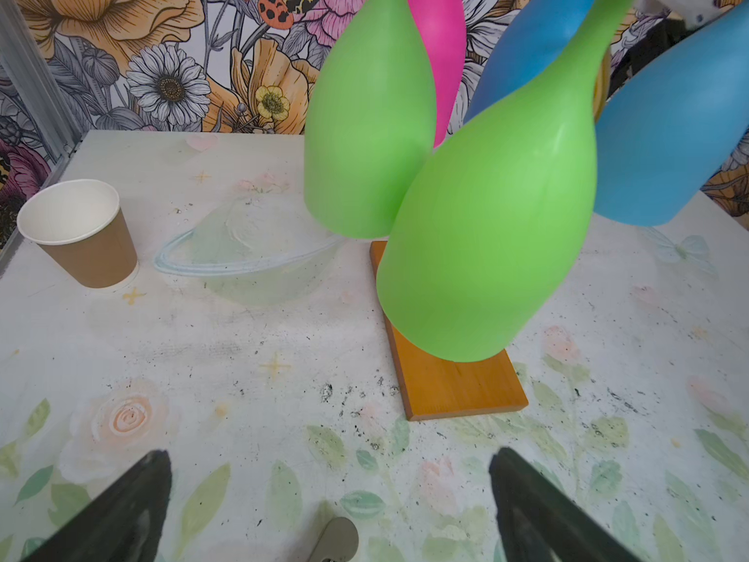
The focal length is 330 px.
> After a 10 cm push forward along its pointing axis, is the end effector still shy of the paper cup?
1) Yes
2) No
1)
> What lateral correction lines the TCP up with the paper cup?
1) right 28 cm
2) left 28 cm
2)
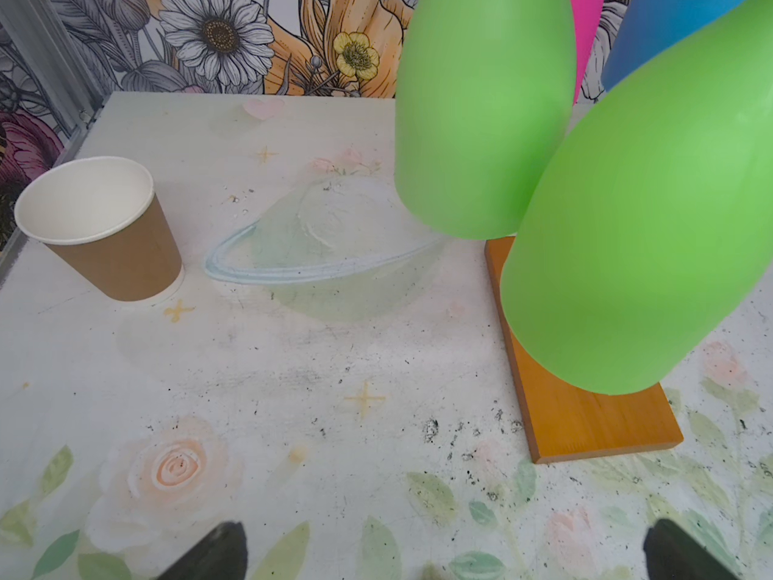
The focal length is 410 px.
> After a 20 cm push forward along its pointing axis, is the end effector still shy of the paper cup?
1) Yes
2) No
1)
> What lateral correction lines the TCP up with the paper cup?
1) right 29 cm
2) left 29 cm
2)
